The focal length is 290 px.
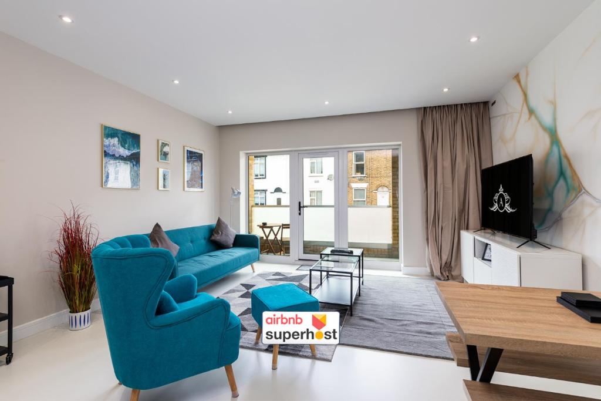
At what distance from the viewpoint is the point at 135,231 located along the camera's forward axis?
3.76 meters

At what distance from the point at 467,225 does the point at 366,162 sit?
6.09ft

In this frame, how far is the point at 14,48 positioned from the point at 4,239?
1.68 metres

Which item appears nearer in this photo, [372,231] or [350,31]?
[350,31]

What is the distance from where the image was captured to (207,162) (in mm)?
5340

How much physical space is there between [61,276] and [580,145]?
4.74 m

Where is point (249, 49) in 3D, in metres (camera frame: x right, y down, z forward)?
(-0.49, -1.45, 2.75)

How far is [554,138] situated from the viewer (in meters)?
2.65

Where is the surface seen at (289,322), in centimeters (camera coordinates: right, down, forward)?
(-9, 94, 222)

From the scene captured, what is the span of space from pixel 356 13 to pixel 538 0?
52.0 inches

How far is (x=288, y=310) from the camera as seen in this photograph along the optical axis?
84.1 inches

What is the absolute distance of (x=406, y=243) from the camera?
462 cm

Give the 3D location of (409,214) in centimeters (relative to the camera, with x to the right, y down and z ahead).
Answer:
(176, 22, 462)

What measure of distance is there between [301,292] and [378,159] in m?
3.29

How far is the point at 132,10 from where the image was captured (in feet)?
7.18

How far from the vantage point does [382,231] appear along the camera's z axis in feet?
16.3

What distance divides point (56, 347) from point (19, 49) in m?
2.63

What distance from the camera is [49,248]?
2795 mm

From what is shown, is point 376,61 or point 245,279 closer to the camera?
point 376,61

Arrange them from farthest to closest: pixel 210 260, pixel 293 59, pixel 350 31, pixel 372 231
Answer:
pixel 372 231, pixel 210 260, pixel 293 59, pixel 350 31

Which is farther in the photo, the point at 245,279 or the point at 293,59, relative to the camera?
the point at 245,279

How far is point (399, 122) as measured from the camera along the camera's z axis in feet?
15.4

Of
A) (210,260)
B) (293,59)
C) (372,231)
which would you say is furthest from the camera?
(372,231)
